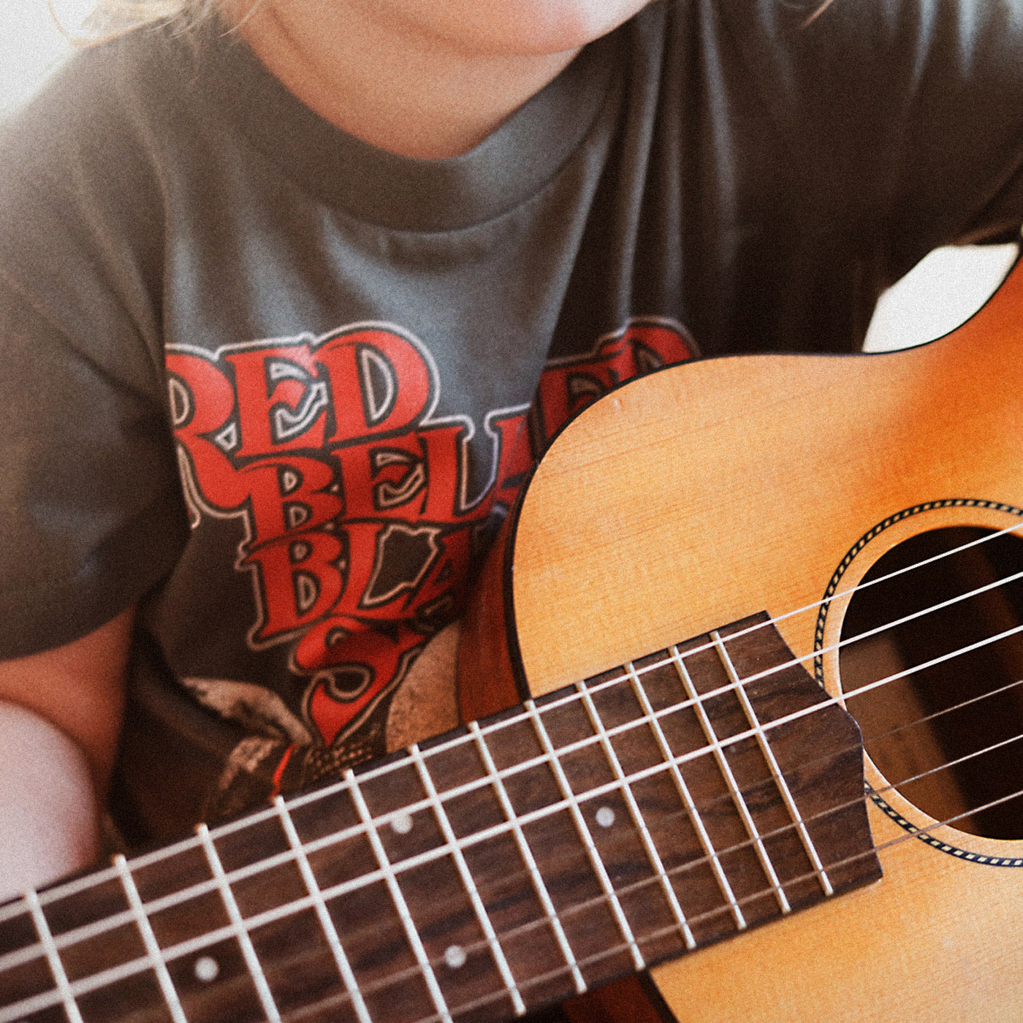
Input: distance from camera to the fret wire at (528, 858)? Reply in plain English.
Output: Approximately 0.215 m.
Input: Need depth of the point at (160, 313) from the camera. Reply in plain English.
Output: It's about 0.259 m away.
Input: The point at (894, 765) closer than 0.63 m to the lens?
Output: Yes.
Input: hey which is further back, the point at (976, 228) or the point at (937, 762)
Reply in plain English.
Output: The point at (976, 228), I'd say.
